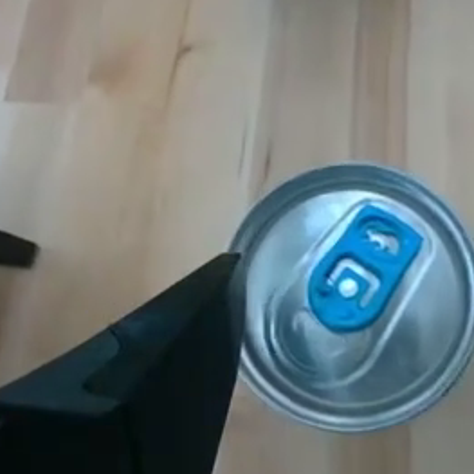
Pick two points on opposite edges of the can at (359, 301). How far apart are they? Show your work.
True size: about 5.1 cm
Edges: (350, 165), (369, 430)
Size in the image = sqrt((369 - 350)^2 + (430 - 165)^2) = 266 px
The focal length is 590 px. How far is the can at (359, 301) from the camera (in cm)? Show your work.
Distance = focal length * true size / size in the image = 590 * 5.1 / 266 = 11.3 cm
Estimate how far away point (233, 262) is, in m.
0.100
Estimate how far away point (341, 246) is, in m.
0.114
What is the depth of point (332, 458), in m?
0.222
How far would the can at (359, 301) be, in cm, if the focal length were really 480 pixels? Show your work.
Distance = focal length * true size / size in the image = 480 * 5.1 / 266 = 9.2 cm
